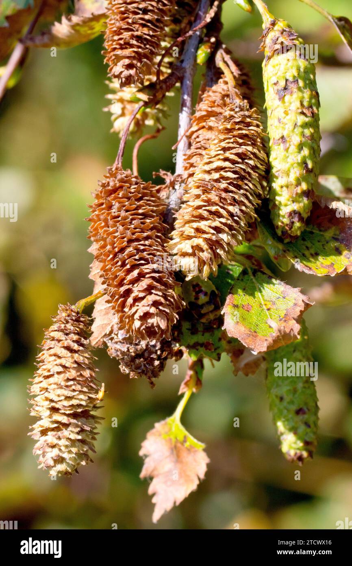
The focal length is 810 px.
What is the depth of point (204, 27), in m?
0.117
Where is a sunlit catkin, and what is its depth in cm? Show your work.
Position in the image: (65, 394)
Edge pixels: (61, 474), (68, 304)
Apparent span = √((68 - 61)² + (474 - 304)²) = 170 px
True span ≈ 2.2 cm
Distance = focal length × true span / apparent span = 810 × 2.2 / 170 = 10.5 cm
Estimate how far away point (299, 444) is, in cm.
11.7
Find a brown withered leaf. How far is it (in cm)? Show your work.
Position in the image: (171, 464)
Edge pixels: (169, 510), (173, 417)
Apparent span = √((173 - 169)² + (510 - 417)²) = 93 px
True span ≈ 1.4 cm
Distance = focal length × true span / apparent span = 810 × 1.4 / 93 = 12.2 cm
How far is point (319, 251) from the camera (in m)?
0.108
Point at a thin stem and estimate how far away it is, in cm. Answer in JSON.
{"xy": [126, 135], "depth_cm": 10.9}
